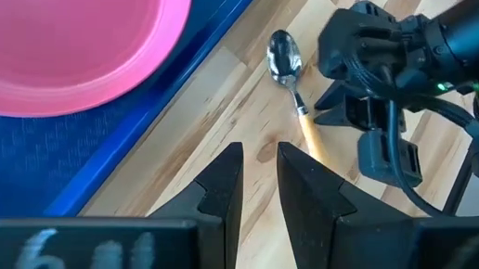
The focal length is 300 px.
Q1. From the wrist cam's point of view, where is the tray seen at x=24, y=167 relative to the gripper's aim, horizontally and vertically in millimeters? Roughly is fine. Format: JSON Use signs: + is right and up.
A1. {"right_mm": -191, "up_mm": -81}

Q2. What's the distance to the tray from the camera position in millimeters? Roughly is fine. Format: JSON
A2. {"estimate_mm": 253}

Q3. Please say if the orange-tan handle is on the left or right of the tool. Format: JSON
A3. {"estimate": "right"}

